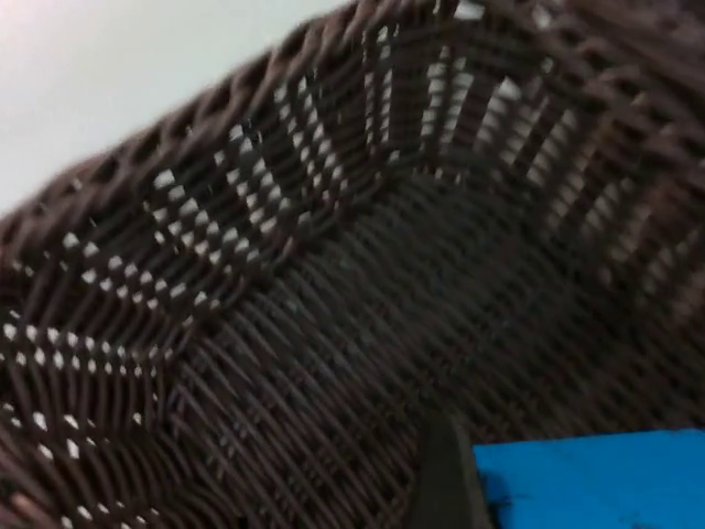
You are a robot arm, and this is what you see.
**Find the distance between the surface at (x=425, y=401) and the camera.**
19.9 cm

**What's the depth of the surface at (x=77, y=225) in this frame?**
16.9 cm

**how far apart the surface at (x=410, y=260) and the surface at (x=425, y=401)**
4.5 cm

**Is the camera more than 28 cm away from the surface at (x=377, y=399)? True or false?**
false

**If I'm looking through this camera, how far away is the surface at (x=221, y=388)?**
20.2 cm

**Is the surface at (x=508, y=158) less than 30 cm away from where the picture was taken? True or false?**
true

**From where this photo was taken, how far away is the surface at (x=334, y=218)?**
21.8 cm

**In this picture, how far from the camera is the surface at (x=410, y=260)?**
21.4 cm

